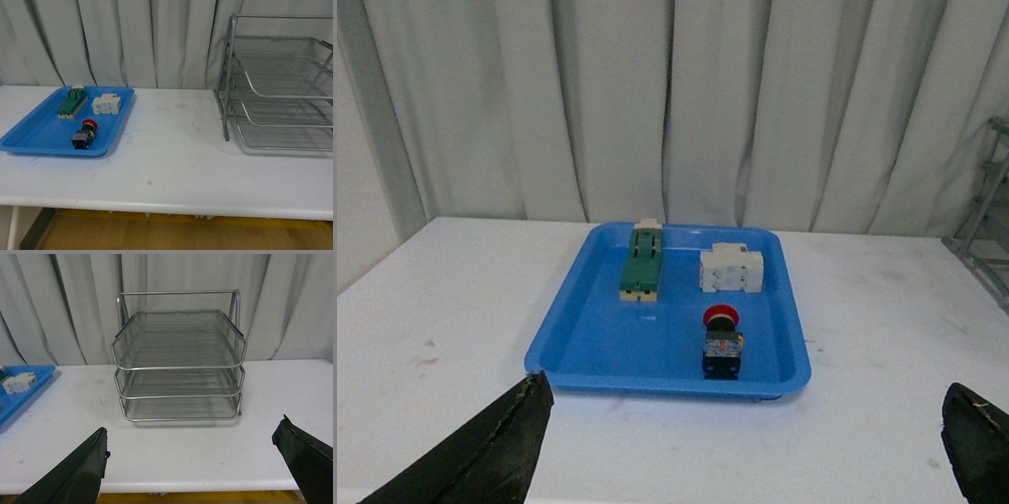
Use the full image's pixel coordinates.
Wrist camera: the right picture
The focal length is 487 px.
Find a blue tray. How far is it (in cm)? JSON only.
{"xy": [599, 342], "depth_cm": 51.5}
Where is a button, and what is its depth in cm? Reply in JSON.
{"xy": [721, 340], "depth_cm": 47.4}
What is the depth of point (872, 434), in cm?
42.2
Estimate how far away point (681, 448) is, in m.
0.40
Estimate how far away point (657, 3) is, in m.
0.57
